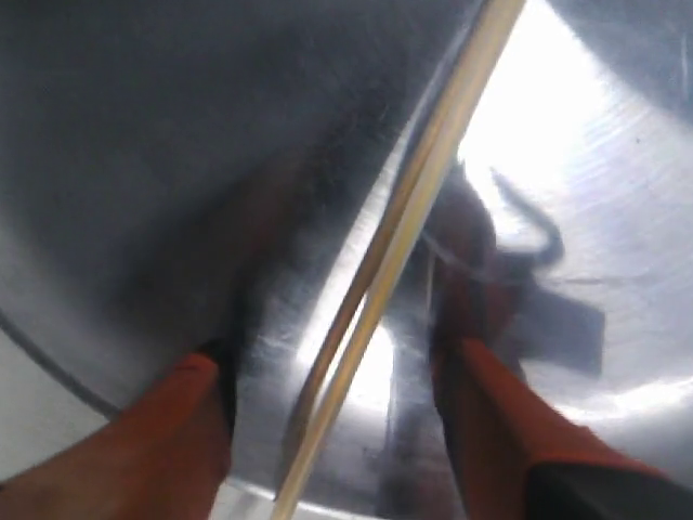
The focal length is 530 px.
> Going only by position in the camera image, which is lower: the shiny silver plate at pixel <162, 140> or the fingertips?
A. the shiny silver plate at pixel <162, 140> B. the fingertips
B
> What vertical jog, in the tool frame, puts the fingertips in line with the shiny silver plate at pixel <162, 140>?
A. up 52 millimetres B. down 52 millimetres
A
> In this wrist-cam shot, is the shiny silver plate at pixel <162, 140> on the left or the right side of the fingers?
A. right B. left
B
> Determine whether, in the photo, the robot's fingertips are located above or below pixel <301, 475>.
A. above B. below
A
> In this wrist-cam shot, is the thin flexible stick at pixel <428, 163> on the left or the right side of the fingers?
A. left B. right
B
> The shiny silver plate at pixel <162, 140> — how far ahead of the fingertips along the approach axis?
8 millimetres
